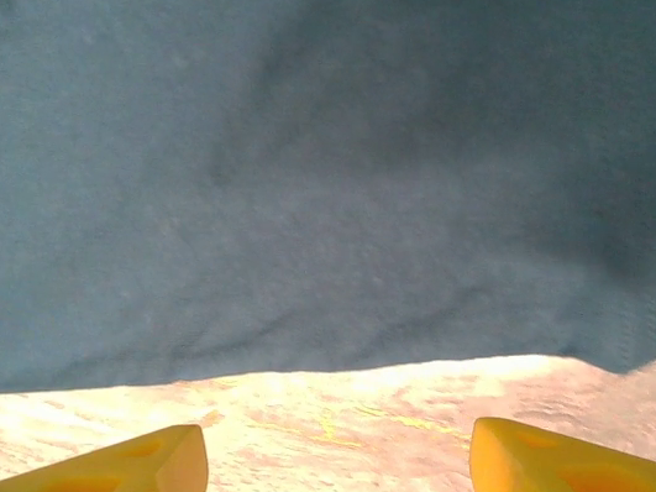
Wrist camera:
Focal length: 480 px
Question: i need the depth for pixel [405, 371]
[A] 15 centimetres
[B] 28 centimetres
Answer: A

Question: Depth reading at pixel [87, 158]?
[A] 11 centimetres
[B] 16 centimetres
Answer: B

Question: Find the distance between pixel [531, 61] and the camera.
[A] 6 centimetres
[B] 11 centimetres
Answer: B

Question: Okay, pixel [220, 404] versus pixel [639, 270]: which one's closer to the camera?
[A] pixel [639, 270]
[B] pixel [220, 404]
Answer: A

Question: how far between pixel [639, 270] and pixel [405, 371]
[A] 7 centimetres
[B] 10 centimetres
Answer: A

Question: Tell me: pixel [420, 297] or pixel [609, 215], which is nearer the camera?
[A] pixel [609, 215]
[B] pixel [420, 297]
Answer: A

